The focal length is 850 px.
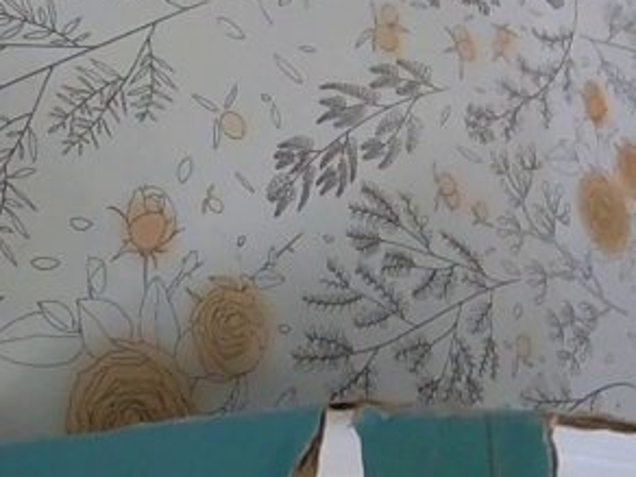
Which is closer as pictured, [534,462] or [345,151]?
[534,462]

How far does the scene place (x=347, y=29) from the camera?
1.032ft

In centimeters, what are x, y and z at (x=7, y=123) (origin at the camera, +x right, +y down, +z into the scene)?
(-8.1, -3.0, 21.6)

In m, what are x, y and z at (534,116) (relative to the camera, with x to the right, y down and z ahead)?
(0.093, -0.053, 0.382)

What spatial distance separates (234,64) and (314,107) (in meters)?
0.034

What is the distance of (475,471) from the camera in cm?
8.6

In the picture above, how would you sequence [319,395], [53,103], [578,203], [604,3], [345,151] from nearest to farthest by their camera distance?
[53,103]
[319,395]
[345,151]
[578,203]
[604,3]

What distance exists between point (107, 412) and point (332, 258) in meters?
0.097

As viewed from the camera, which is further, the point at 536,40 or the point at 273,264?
the point at 536,40

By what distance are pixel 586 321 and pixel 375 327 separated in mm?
126

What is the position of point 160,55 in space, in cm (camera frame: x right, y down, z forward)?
(-4.8, -5.5, 25.5)

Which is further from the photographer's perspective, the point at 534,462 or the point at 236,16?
the point at 236,16

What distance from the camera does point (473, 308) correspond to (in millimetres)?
323

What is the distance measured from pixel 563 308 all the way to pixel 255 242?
0.517 feet

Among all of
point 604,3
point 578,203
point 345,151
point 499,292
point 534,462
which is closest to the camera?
point 534,462

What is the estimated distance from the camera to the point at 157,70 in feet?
0.829

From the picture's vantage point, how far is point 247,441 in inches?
4.19

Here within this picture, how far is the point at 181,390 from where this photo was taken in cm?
23.1

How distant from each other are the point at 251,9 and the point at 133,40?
51 millimetres

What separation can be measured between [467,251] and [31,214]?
0.568ft

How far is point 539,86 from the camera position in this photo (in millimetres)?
391

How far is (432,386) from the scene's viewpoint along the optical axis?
29.7 centimetres

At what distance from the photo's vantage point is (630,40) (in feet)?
1.506
